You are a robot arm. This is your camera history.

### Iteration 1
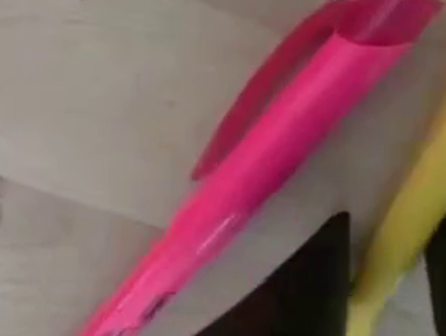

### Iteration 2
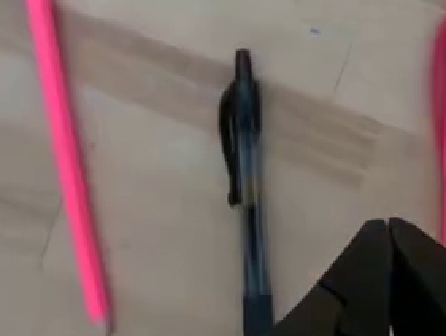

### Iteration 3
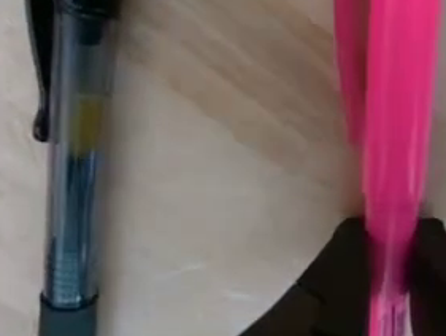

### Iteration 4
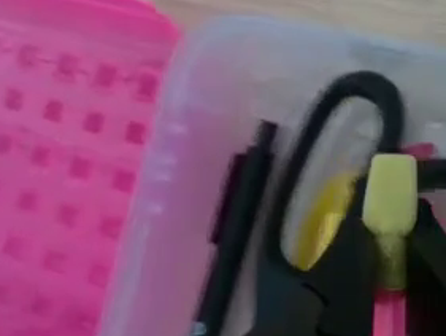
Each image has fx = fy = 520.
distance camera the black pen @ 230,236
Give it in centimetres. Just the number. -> 15.5
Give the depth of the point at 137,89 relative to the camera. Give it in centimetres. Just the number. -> 19.0
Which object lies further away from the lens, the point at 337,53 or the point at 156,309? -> point at 156,309
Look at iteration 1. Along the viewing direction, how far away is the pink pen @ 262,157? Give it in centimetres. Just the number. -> 9.4
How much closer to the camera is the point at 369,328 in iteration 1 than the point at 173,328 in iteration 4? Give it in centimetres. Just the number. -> 6.9
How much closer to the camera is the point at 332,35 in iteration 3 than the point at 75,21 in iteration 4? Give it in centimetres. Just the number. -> 12.2
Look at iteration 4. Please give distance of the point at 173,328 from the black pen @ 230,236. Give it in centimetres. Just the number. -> 3.9
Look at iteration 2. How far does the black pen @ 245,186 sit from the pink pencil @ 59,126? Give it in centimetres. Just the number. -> 6.7
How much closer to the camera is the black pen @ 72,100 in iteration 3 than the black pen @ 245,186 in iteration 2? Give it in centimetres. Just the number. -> 9.8
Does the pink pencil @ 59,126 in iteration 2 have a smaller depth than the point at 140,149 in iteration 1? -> no
